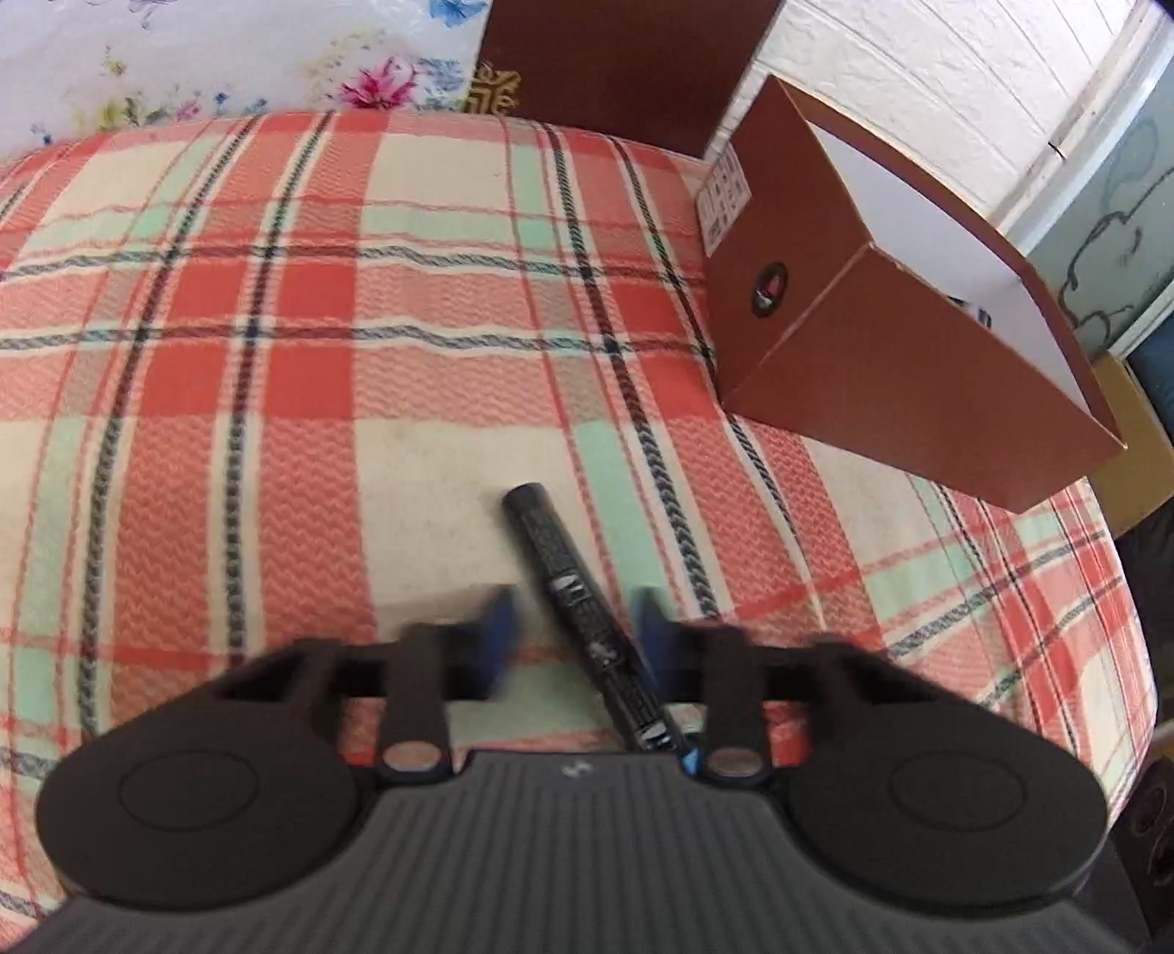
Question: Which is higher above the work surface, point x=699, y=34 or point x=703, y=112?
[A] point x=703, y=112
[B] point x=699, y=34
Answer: [B]

